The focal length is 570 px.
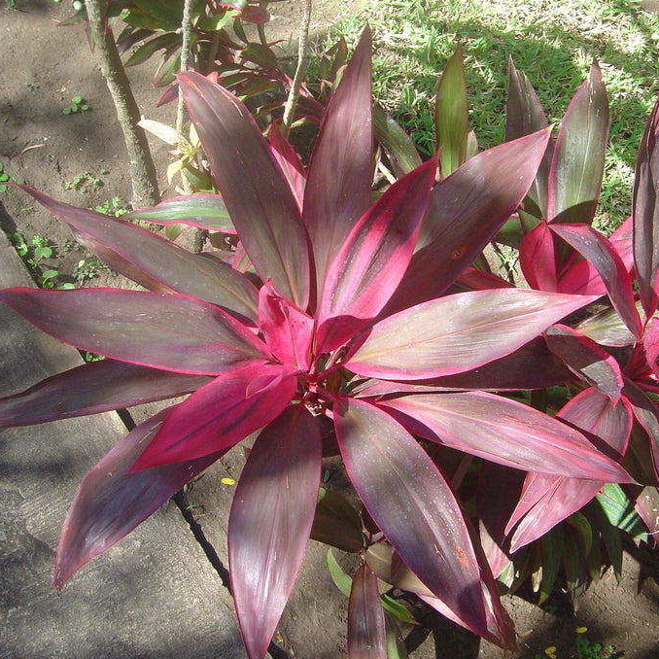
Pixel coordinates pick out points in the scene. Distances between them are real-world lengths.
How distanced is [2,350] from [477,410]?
1.65 meters

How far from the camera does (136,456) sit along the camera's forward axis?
38.0 inches

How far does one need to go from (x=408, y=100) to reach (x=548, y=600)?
1975mm

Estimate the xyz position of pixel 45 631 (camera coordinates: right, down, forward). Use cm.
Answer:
(-76, 81, 154)

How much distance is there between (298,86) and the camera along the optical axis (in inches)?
60.0

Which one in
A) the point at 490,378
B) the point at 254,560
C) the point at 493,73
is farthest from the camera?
the point at 493,73

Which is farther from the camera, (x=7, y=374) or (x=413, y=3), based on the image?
(x=413, y=3)

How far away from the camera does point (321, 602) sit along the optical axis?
66.1 inches

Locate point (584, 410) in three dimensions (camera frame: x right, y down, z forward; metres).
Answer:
(0.49, 0.16, 1.10)

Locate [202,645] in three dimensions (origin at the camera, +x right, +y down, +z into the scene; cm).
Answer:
(-34, 86, 155)

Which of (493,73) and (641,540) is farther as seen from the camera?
(493,73)

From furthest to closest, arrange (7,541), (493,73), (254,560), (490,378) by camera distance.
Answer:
(493,73) > (7,541) > (490,378) > (254,560)

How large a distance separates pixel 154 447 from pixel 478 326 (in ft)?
1.70

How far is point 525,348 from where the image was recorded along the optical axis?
1.11 m

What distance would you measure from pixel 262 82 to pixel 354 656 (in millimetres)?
1795

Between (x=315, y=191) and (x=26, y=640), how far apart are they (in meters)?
1.40

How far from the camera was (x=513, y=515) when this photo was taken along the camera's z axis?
1.05 metres

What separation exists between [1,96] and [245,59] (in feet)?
3.95

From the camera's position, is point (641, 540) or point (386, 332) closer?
point (386, 332)

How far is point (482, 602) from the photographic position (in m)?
0.85

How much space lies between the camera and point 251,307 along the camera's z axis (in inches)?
43.5

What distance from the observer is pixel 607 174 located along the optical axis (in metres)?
2.36

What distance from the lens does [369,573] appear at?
4.57 feet
